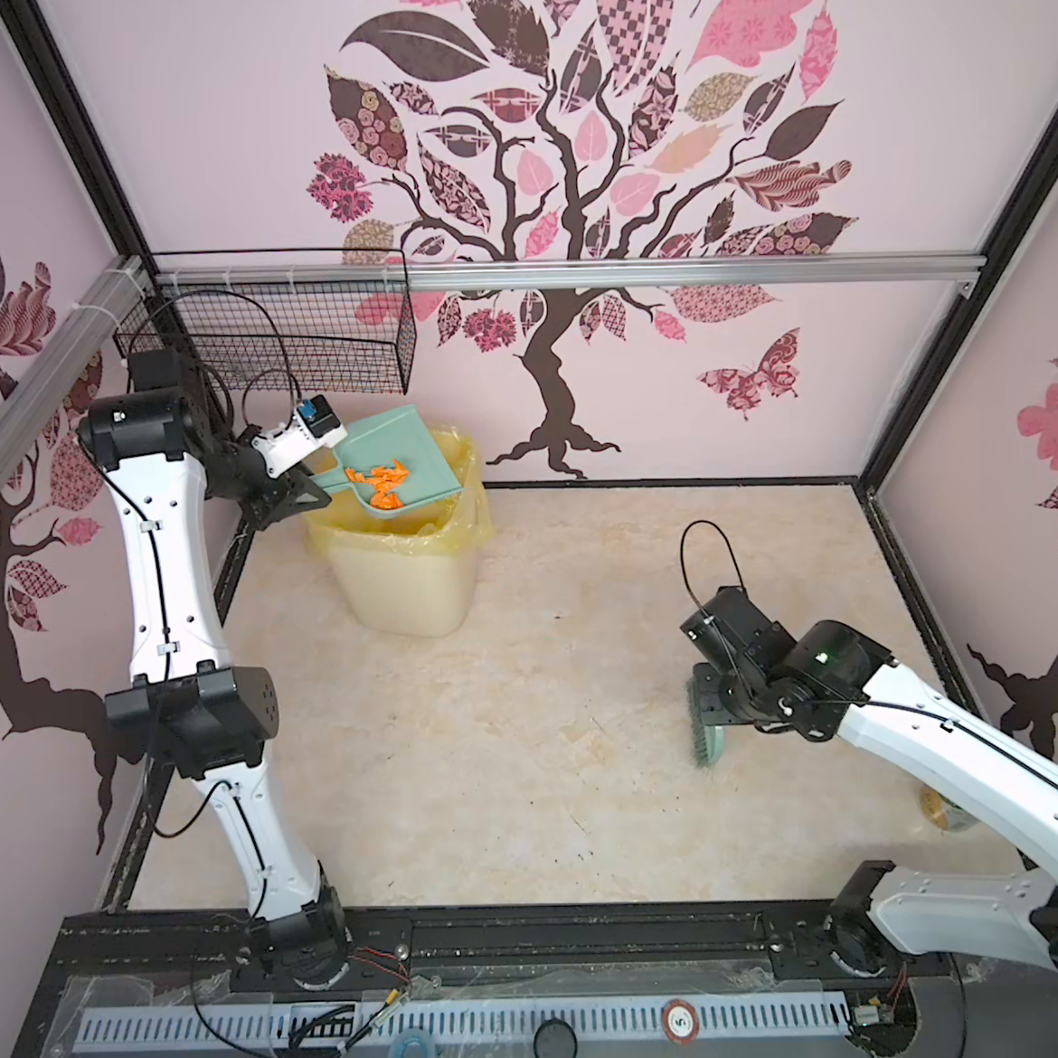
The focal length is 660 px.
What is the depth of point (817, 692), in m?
0.513
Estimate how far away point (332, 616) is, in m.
1.050
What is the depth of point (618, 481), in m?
1.241
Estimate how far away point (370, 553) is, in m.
0.812
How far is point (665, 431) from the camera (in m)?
1.215
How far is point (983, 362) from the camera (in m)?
1.026
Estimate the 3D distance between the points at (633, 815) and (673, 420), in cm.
68.2
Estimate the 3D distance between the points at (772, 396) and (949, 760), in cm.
81.9
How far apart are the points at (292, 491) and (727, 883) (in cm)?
69.1
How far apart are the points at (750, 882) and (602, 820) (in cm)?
19.3
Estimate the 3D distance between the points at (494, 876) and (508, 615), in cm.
38.5
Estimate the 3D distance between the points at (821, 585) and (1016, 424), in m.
0.357
